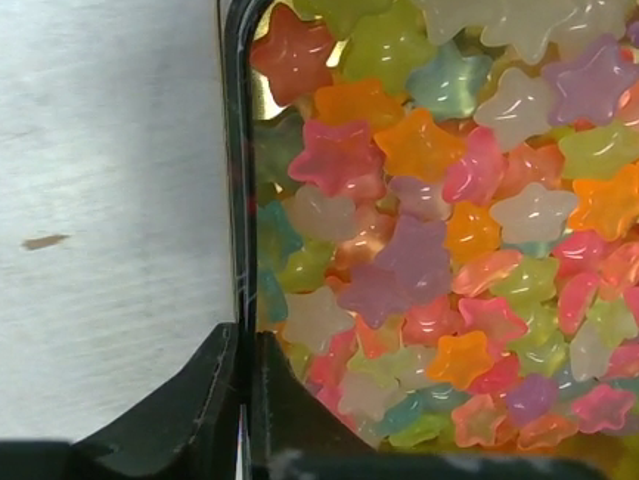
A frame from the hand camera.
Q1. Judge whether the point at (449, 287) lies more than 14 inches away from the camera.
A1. no

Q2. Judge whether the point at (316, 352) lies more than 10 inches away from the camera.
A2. no

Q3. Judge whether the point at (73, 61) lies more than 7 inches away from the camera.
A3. no

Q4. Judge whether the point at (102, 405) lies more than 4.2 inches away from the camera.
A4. yes

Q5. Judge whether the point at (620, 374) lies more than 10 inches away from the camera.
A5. no

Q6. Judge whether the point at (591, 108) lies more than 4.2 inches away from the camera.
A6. yes

